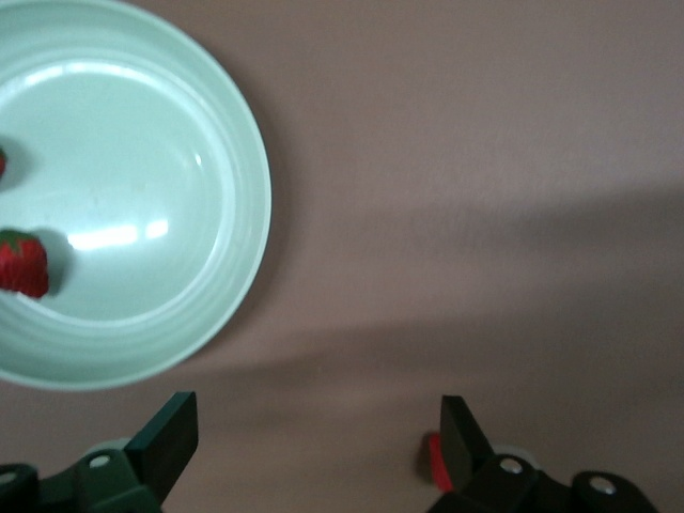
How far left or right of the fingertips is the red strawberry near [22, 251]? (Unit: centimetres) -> 15.3 cm to the left.
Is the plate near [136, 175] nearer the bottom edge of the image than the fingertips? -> No.
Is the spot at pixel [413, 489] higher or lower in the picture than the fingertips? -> Lower.
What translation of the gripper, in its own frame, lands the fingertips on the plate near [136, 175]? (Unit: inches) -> 4.2 in to the left, 4.1 in up and 3.0 in forward.
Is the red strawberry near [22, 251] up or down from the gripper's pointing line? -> Up.
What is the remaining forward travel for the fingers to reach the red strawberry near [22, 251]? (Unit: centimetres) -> 4.9 cm.
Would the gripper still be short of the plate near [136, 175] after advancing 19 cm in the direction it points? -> No.
